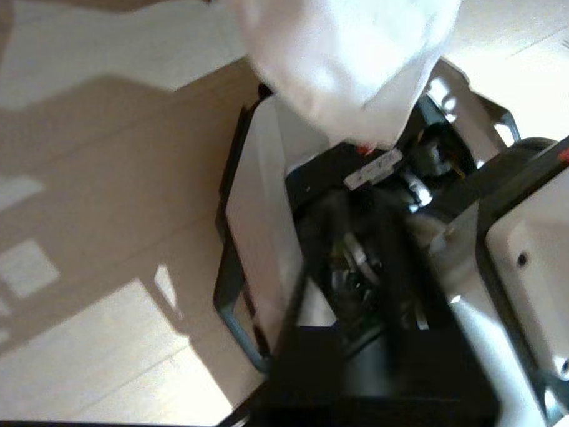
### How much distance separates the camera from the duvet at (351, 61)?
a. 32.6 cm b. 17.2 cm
b

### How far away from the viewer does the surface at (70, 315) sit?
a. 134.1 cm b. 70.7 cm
b

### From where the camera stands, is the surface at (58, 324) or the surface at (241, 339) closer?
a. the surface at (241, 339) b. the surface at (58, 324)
a

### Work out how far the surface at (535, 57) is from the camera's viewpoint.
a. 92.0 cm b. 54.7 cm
a

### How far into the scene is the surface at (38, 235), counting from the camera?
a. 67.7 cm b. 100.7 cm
a

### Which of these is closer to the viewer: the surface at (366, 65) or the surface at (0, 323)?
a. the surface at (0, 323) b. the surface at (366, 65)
b

